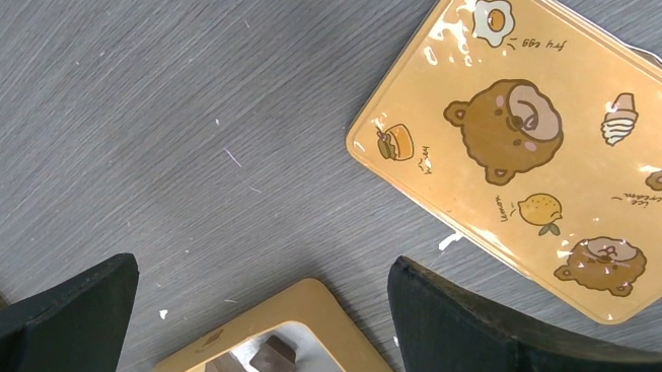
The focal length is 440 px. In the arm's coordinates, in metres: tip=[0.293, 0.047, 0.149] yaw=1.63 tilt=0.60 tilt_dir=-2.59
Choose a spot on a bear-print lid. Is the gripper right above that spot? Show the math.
Bear-print lid: at (527, 124)
Going straight down, the gripper lands at: (331, 165)
Gap right in the picture ≈ 0.102 m
Gap up in the picture ≈ 0.033 m
Picture right, in the arm's axes = (cos(yaw), sin(yaw)) = (cos(1.63), sin(1.63)) = (-0.059, 0.998)
Picture up, in the arm's axes = (-sin(yaw), cos(yaw)) = (-0.998, -0.059)
Move = gap right × picture right + gap up × picture up = 0.102 × (-0.059, 0.998) + 0.033 × (-0.998, -0.059) = (-0.039, 0.100) m
Target = tip + move = (0.293, 0.047) + (-0.039, 0.100) = (0.254, 0.147) m
Length of the move = √((-0.039)² + 0.100²) = 0.107 m
Lined up (within 0.02 m)? 0.107 ≥ 0.02, so no
